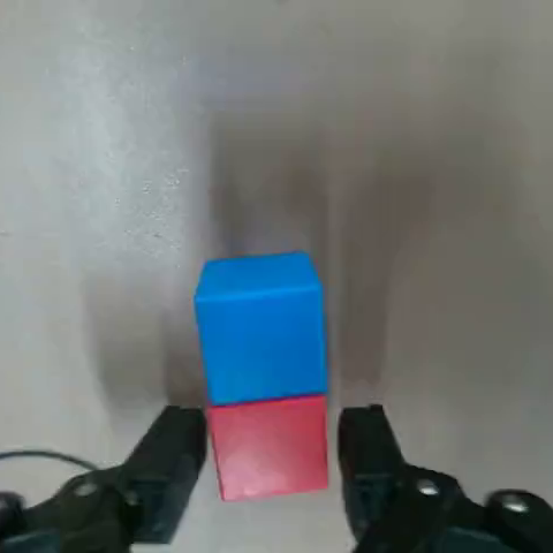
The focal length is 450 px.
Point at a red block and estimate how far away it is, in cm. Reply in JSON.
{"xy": [270, 444], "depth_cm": 13.3}
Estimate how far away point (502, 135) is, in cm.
15.0
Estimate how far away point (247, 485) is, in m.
0.14
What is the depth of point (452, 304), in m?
0.17
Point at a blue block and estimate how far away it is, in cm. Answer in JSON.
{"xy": [257, 304], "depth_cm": 12.1}
